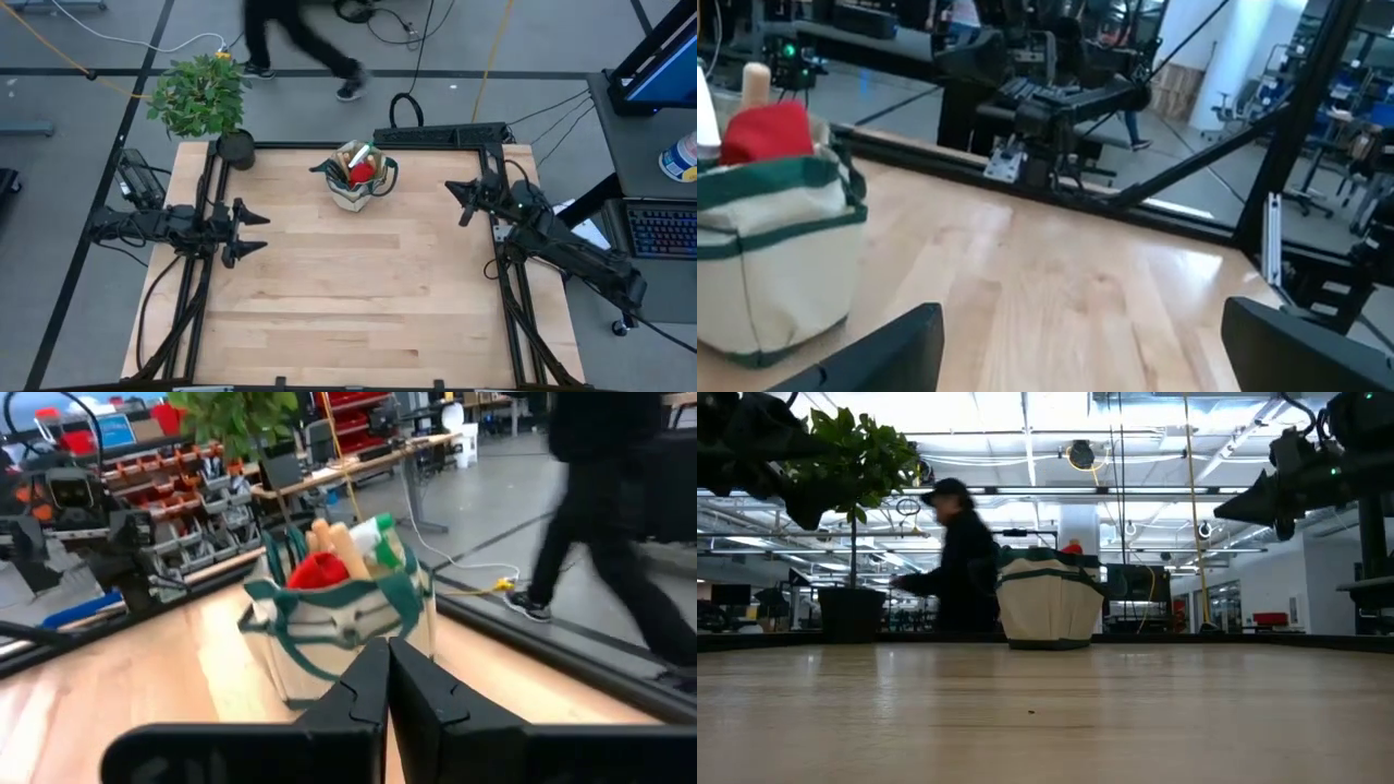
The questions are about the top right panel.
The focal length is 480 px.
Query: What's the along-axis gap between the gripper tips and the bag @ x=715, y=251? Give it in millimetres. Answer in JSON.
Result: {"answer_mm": 147}
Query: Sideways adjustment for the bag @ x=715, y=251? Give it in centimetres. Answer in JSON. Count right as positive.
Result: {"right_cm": -18.9}
